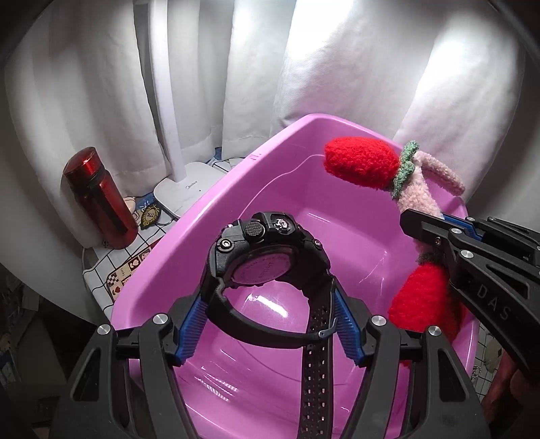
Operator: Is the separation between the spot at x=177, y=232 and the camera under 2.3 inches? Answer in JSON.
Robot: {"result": false}
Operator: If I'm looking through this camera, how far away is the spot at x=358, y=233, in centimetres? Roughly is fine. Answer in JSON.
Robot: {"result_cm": 36}
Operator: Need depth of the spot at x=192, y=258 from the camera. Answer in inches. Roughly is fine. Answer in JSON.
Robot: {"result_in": 6}
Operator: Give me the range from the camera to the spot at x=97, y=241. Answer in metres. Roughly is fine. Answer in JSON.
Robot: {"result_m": 0.30}
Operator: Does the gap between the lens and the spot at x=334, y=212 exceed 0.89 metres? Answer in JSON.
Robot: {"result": false}
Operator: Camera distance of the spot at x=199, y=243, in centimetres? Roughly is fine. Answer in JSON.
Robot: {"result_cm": 14}
